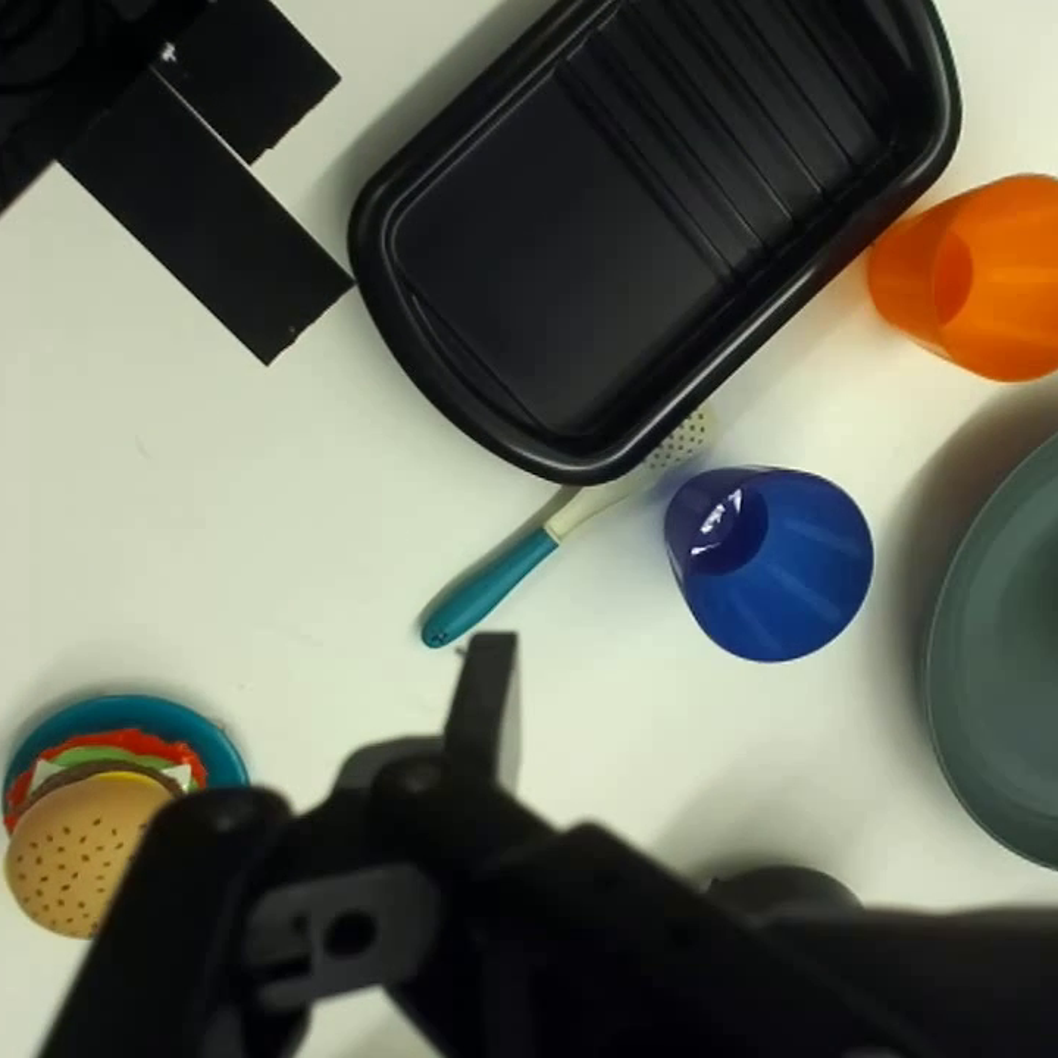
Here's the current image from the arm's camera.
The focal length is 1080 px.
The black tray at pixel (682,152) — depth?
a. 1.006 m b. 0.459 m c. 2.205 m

b

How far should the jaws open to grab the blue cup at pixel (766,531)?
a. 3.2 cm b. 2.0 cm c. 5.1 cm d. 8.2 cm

d

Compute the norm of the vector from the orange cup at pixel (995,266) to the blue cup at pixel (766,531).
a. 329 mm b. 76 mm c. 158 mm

c

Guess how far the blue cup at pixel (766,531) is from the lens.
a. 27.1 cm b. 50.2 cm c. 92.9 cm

b

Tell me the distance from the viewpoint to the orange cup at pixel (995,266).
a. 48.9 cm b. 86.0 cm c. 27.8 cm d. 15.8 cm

a

